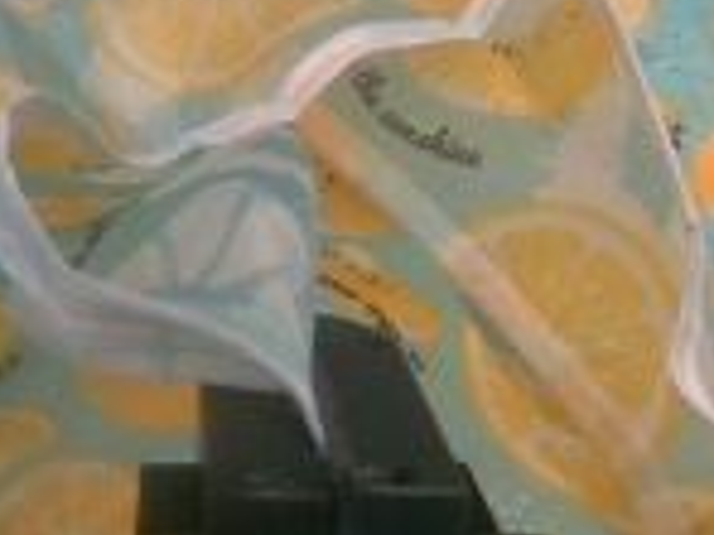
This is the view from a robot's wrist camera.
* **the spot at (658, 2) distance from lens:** 353 mm
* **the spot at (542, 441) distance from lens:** 231 mm
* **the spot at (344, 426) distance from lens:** 89 mm
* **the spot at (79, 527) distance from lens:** 237 mm
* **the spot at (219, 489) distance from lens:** 81 mm
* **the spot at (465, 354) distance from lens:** 227 mm
